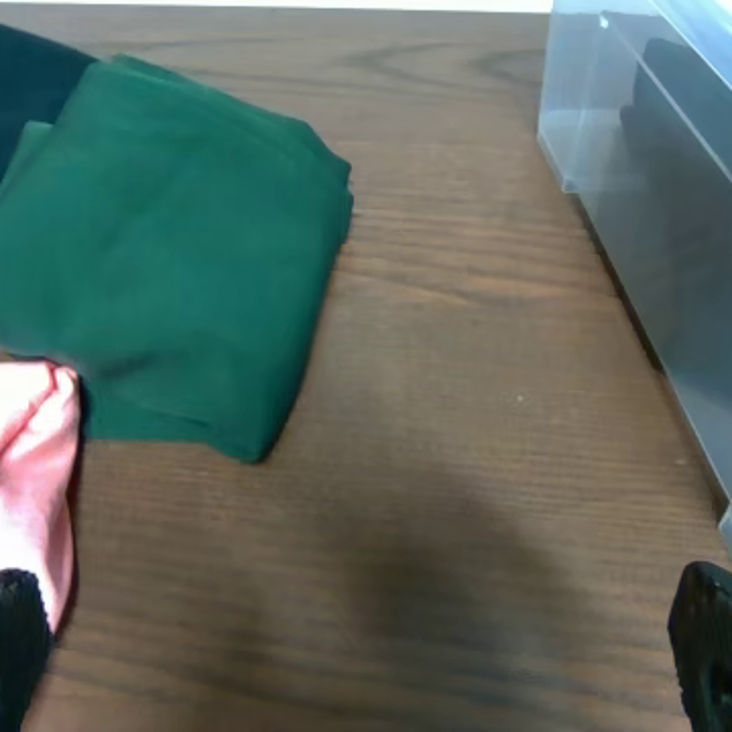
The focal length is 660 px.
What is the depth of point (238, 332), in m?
0.246
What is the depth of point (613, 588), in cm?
22.1
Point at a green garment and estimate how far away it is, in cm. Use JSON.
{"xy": [141, 265], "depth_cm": 23.8}
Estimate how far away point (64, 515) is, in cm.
23.0
